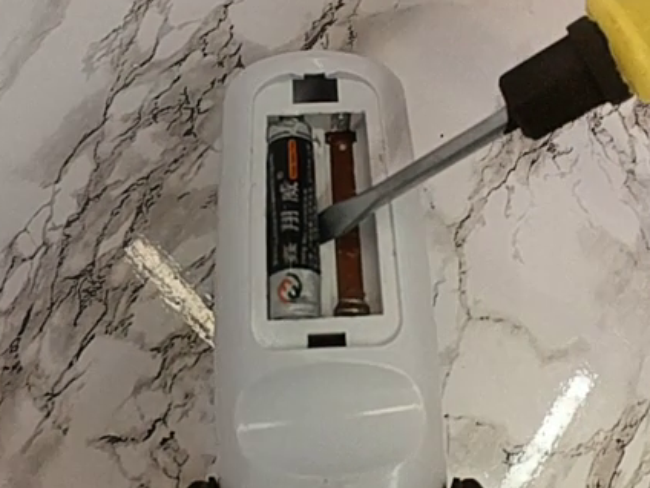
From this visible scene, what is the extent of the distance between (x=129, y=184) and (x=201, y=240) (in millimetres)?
41

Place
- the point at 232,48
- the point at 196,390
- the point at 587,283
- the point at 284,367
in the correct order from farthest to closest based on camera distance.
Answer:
1. the point at 232,48
2. the point at 587,283
3. the point at 196,390
4. the point at 284,367

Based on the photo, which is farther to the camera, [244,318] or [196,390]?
[196,390]

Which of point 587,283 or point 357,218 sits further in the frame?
point 587,283

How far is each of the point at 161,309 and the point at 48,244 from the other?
5.8 cm

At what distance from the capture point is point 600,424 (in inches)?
7.22

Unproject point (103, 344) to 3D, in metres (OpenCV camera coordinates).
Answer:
(-0.084, 0.038, 0.182)

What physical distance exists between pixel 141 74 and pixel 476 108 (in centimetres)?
15.6

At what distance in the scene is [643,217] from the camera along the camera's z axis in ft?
0.706

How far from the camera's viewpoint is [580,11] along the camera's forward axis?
0.257 meters

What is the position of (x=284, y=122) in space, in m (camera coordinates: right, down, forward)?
(-0.009, -0.026, 0.108)

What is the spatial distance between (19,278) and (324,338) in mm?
158

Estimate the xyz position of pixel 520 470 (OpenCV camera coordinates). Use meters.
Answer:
(0.075, 0.087, 0.177)

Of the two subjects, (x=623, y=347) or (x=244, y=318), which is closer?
(x=244, y=318)

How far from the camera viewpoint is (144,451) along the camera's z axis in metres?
0.171

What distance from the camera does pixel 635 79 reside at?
0.197 feet

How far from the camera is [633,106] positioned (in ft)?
0.776

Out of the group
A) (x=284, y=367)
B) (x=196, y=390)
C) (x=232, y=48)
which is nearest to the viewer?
(x=284, y=367)

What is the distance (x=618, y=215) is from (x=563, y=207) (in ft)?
0.101

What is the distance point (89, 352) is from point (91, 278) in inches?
1.15

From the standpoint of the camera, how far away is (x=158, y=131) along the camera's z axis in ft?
0.697

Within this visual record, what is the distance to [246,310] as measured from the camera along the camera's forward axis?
0.305 feet

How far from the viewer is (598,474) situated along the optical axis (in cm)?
17.6
